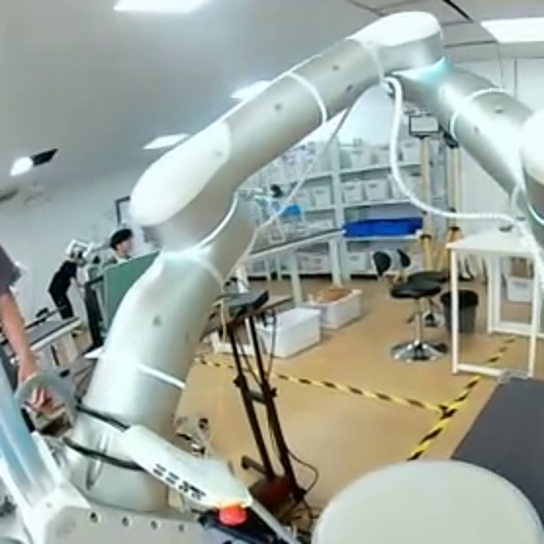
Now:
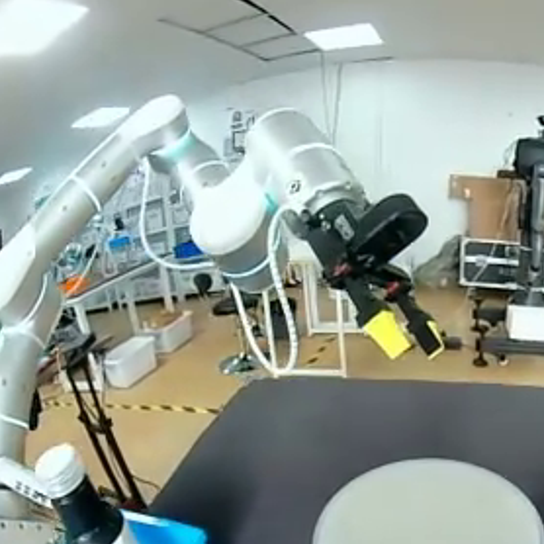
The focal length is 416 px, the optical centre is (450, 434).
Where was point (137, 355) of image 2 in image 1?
[301, 326]
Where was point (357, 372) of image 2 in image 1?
[542, 378]
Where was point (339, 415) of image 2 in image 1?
out of view
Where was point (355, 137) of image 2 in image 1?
hidden
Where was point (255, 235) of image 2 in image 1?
out of view
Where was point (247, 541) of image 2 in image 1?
out of view
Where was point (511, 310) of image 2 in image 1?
out of view
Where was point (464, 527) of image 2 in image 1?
moved
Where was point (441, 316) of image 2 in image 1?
out of view
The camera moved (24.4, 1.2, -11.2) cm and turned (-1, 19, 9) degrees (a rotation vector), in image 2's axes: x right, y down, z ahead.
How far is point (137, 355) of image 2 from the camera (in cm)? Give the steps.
Same point in image 1: (301, 326)
Lens distortion: too large to triangulate
Depth ~ 216.4 cm
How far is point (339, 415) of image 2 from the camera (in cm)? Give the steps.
Same point in image 1: out of view, so can't triangulate
Depth ~ 61.6 cm
